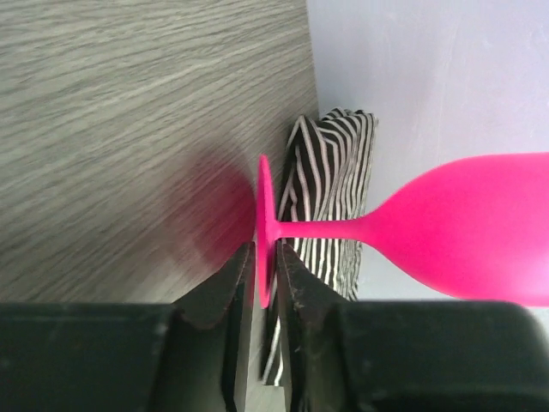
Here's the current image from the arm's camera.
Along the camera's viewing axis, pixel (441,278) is 14 centimetres out.
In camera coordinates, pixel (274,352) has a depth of 23 centimetres.
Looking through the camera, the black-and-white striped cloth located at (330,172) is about 22 centimetres away.
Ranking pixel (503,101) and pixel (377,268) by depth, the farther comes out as pixel (377,268).
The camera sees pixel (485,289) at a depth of 13 centimetres.
